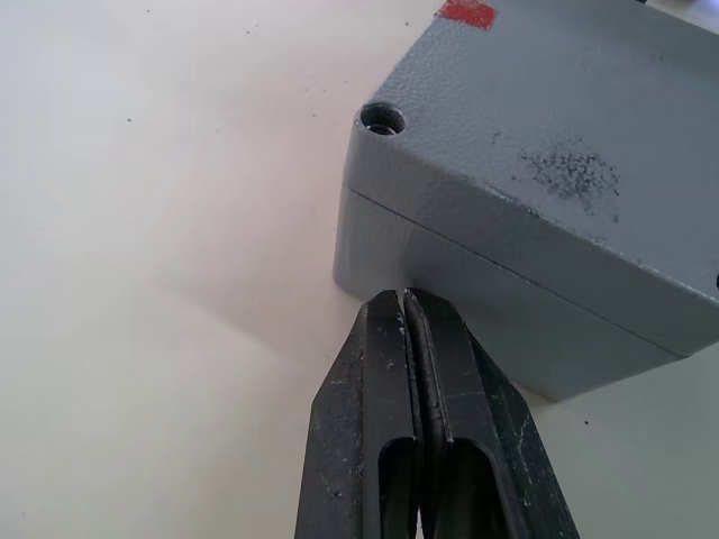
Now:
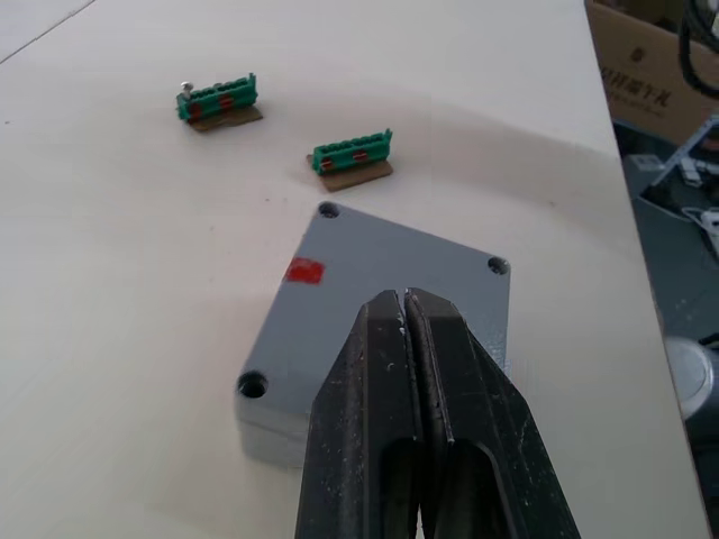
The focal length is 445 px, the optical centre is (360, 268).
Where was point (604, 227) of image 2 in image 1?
out of view
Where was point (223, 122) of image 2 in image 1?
out of view
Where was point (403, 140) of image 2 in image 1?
out of view
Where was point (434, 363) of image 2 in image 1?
on the gripper
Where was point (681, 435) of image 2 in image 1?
out of view
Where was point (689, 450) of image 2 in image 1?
out of view
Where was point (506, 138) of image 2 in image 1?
out of view
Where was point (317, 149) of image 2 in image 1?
out of view
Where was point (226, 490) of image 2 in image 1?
[307, 315]
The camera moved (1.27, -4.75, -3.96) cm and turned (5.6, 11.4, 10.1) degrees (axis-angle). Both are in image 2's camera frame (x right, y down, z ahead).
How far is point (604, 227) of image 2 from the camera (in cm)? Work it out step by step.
Match in image 1: out of view, so can't triangulate
Depth ≈ 27.4 cm
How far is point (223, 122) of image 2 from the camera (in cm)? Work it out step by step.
Match in image 1: out of view, so can't triangulate
Depth ≈ 25.5 cm
